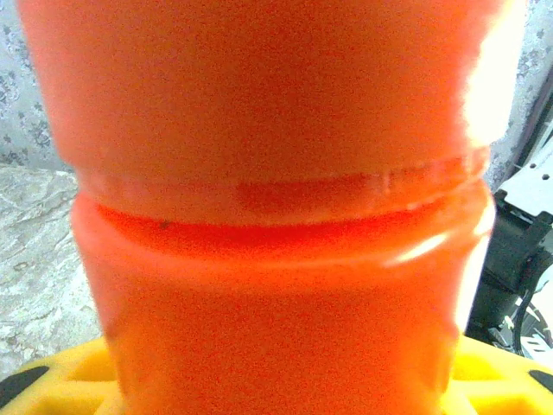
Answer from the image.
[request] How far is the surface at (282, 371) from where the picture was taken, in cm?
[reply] around 5.1 centimetres
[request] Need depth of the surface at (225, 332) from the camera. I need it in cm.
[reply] around 4.9 centimetres
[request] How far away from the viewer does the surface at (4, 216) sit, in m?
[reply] around 0.418 metres
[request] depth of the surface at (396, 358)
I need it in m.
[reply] around 0.054 metres
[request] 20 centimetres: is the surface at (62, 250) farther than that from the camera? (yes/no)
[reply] yes
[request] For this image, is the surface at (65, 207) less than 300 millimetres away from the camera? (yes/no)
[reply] no
